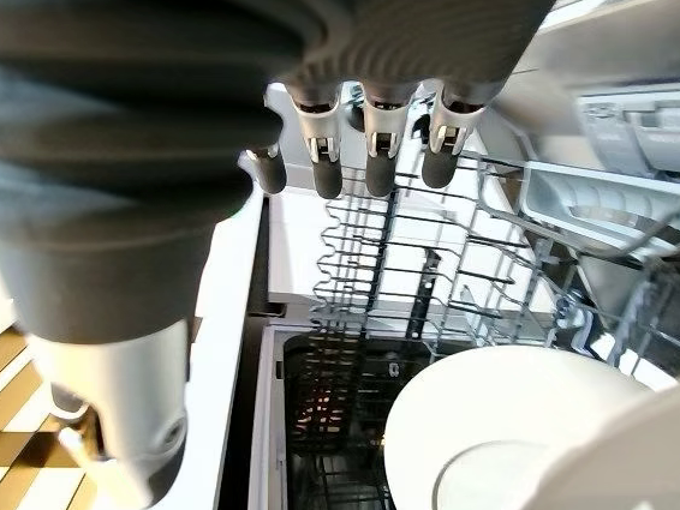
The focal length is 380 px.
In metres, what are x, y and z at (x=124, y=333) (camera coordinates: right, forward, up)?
(-0.036, 0.062, -0.013)

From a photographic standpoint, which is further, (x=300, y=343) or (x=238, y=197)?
(x=300, y=343)

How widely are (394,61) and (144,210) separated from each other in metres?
0.06

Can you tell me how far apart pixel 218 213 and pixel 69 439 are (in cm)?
5.0

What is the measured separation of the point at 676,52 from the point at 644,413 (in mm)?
194

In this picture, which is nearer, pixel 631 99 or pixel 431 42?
pixel 431 42

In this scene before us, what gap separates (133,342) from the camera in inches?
2.53

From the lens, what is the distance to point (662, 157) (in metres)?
0.24

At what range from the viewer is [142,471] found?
0.255 ft

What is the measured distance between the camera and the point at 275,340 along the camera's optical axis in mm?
488

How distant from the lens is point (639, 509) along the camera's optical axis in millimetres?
158

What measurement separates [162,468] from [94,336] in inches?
1.66

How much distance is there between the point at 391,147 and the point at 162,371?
0.14 metres

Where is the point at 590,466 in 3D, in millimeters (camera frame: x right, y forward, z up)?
(78, 116, -66)

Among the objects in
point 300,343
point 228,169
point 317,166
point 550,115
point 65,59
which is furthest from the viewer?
point 300,343

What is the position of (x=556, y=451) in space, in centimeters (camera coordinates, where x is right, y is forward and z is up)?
(6.9, 11.9, -6.3)

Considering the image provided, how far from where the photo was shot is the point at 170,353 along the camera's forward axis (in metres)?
0.07

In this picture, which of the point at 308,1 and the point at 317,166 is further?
the point at 317,166

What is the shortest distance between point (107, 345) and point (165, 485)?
0.05 m

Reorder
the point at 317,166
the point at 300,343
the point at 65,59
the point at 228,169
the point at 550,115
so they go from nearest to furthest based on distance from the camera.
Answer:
1. the point at 65,59
2. the point at 228,169
3. the point at 317,166
4. the point at 550,115
5. the point at 300,343

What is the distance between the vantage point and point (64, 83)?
0.142 feet

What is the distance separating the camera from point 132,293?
0.06 meters

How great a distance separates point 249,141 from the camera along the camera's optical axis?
0.210 ft
